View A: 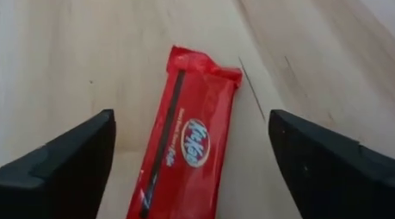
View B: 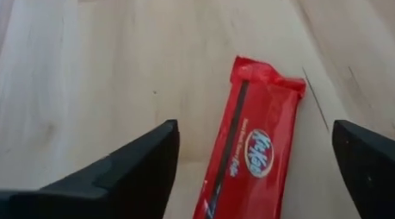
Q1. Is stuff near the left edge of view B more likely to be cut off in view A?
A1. yes

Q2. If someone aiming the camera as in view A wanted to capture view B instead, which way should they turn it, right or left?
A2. left

